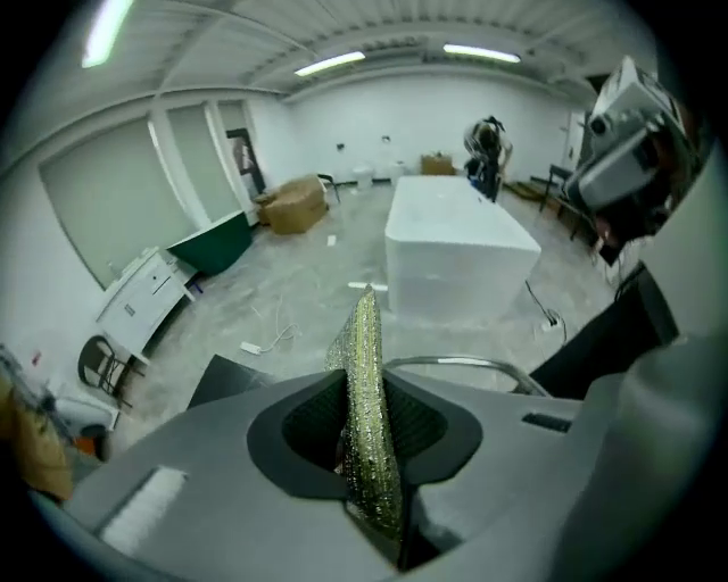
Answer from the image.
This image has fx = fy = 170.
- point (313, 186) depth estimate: 8 feet
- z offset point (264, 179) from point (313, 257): 4 feet
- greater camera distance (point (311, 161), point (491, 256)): point (311, 161)
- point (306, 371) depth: 3 feet
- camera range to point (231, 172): 7 feet
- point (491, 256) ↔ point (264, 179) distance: 14 feet
